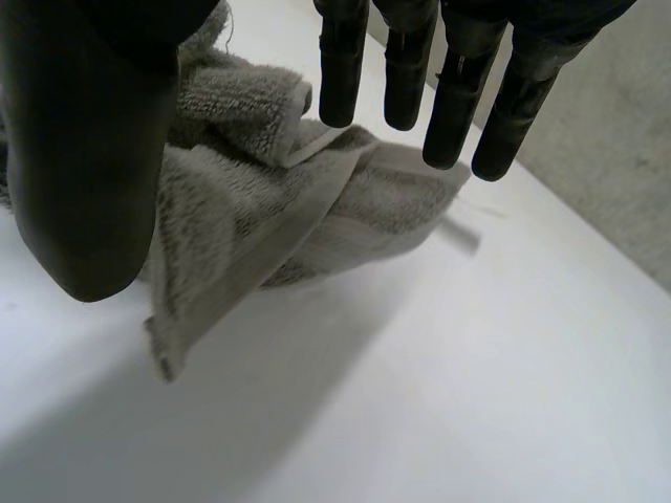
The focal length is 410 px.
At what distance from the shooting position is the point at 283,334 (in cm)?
28.3

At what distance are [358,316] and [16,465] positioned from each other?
0.21 meters

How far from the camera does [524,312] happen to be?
1.345 ft

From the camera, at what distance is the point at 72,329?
0.22 meters

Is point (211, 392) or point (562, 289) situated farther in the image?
point (562, 289)

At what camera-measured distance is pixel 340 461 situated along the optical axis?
0.812 feet

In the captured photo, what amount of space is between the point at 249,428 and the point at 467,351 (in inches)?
7.62

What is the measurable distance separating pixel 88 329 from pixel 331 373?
0.496 feet

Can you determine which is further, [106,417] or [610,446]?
[610,446]

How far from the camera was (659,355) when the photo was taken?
0.48 m

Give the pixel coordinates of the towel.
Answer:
[263,200]

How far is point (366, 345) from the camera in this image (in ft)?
1.01

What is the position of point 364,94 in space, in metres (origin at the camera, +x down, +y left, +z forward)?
(-0.204, -0.043, 0.548)

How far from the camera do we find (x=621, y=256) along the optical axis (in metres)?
0.60

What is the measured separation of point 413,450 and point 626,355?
1.051ft

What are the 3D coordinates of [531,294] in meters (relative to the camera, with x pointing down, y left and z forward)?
(0.049, -0.209, 0.432)

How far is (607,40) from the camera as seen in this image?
54.5cm

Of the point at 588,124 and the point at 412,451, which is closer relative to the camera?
the point at 412,451
